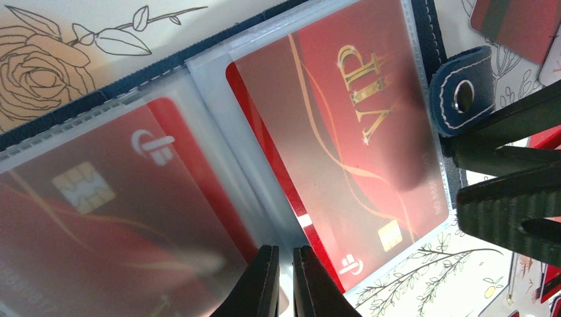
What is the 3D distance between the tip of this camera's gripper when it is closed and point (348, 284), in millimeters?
24

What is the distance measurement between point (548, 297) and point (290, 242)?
0.684ft

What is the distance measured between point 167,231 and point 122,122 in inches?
1.21

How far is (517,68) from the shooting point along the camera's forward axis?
124 mm

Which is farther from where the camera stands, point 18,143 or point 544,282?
point 544,282

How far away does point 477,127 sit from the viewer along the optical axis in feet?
0.333

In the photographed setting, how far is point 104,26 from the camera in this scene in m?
0.067

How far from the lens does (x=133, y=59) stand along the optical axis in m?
0.071

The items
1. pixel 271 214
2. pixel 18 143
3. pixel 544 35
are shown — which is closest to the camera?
pixel 18 143

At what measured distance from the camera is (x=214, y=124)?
75mm

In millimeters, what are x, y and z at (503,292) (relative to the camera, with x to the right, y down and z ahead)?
(131, 80, 167)

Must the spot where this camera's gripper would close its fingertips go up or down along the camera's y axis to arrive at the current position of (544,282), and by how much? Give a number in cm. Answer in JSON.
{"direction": "down", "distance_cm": 4.4}

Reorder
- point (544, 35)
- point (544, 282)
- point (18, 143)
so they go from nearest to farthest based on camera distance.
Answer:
point (18, 143), point (544, 35), point (544, 282)

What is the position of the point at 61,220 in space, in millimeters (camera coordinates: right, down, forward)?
(-52, 15, 67)

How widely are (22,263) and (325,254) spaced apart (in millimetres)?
79

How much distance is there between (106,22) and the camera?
67 mm

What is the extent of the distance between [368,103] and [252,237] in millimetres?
53

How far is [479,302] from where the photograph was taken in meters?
0.160

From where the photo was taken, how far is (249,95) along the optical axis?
0.071m

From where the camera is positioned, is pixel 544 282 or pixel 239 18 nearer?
pixel 239 18

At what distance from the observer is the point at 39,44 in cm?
6.4

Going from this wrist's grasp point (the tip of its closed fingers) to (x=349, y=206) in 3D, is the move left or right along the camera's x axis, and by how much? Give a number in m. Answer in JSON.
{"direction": "right", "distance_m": 0.020}

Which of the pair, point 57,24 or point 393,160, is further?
point 393,160

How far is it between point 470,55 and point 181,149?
0.086 m

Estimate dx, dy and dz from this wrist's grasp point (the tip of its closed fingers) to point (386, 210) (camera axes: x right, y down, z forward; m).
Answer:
(0.034, -0.017, 0.002)

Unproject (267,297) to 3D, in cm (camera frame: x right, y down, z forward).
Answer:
(-0.3, 3.2, 6.5)

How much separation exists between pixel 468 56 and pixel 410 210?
5.2cm
